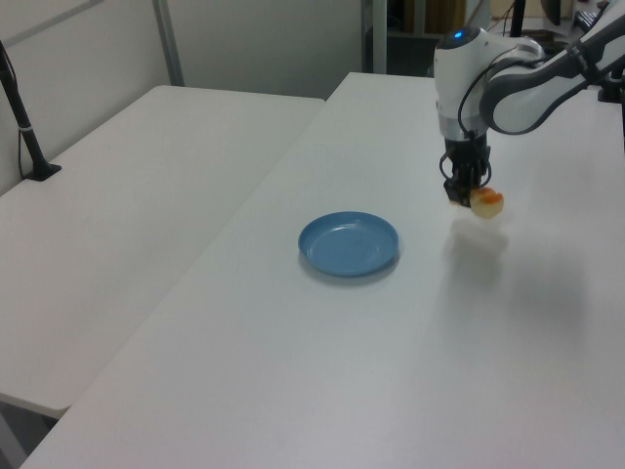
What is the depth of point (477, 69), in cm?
96.3
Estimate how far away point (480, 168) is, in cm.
115.2
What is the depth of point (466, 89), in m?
0.979
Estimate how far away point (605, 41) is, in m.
0.817
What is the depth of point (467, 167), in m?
1.117
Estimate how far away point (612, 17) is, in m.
0.813
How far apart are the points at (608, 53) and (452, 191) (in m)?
0.377
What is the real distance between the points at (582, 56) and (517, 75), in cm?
9.2
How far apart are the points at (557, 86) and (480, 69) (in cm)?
14.2
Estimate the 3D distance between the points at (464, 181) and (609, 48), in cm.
37.8
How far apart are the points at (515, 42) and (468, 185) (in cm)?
28.3
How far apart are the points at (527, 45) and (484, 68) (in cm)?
7.4
